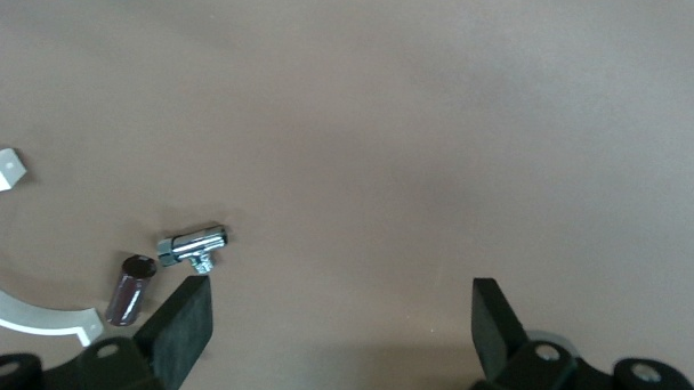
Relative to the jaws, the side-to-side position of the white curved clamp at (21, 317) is 31 cm left.
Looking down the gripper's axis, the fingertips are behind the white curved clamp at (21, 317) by 23 cm.
